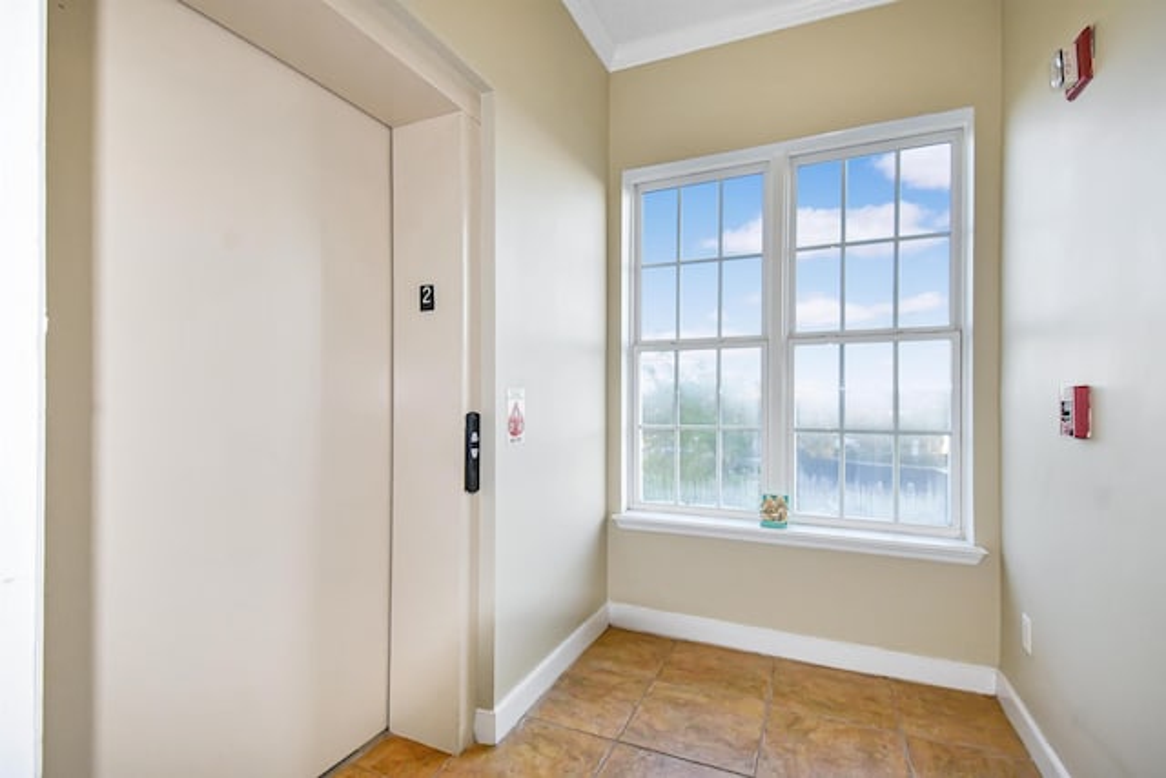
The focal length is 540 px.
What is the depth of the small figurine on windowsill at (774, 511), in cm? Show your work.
Edges: (774, 493), (774, 529)
Physical span ≈ 17.1 cm
Span in the image = 529 − 493 = 36 px
Distance from the camera = focal length × physical span / span in the image = 540 × 17.1 / 36 = 256.5 cm
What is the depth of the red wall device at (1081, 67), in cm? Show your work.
Edges: (1086, 25), (1076, 98)
Physical span ≈ 21.1 cm
Span in the image = √((1086 − 1076)² + (98 − 25)²) = 74 px
Distance from the camera = focal length × physical span / span in the image = 540 × 21.1 / 74 = 154.0 cm
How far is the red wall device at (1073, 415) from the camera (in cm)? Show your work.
Edges: (1077, 384), (1077, 439)
Physical span ≈ 15.8 cm
Span in the image = 439 − 384 = 55 px
Distance from the camera = focal length × physical span / span in the image = 540 × 15.8 / 55 = 155.1 cm
